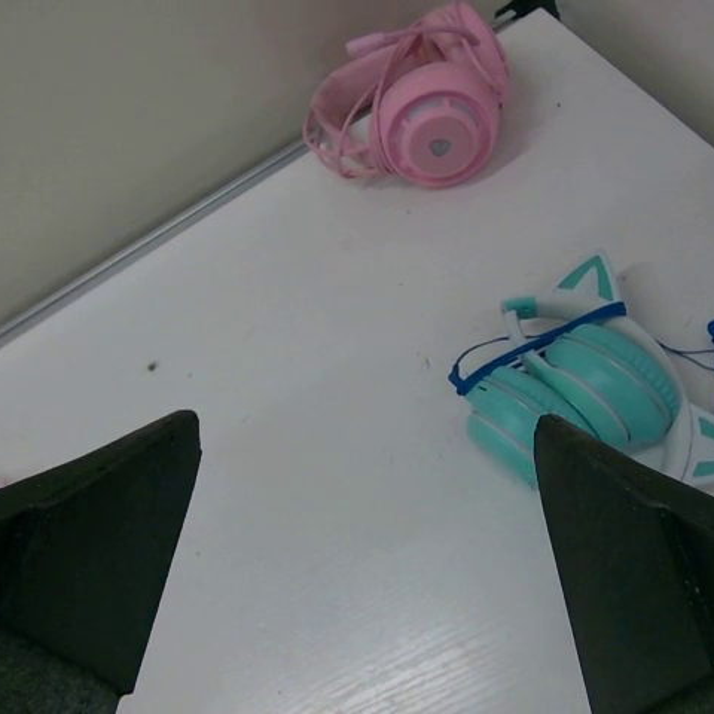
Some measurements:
Any idea how wide the ear cup at pixel (435,125) is (cm)? 9.9 centimetres
Please report the distance between the lens and the ear cup at pixel (435,125). (Unit: cm) 47.8 centimetres
What is the depth value of the pink cat-ear headband (cm)? 46.6 centimetres
